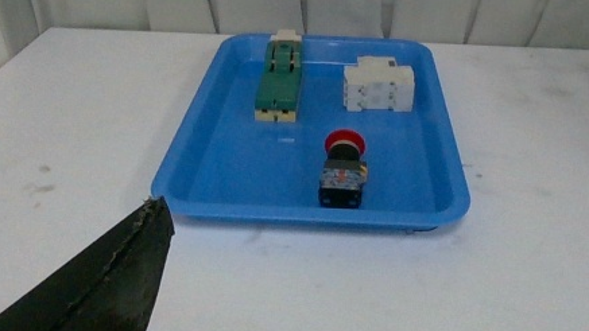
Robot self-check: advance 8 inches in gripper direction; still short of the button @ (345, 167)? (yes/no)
yes
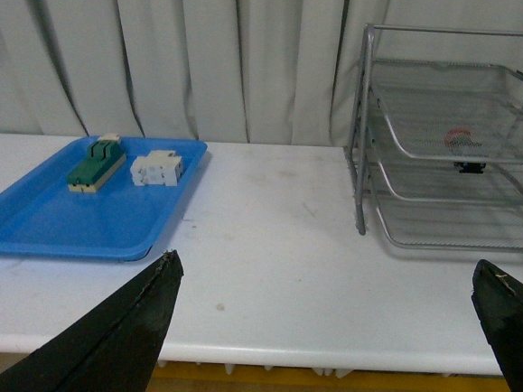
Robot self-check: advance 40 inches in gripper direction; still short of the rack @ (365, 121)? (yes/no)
no
